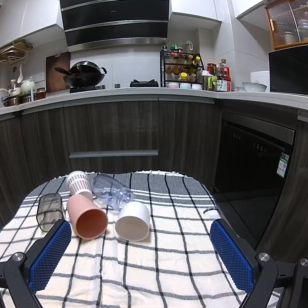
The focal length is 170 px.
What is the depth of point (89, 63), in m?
1.01
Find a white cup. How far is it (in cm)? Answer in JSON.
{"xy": [134, 221], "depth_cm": 31.4}
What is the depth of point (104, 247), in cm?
31.5
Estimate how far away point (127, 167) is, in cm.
112.2
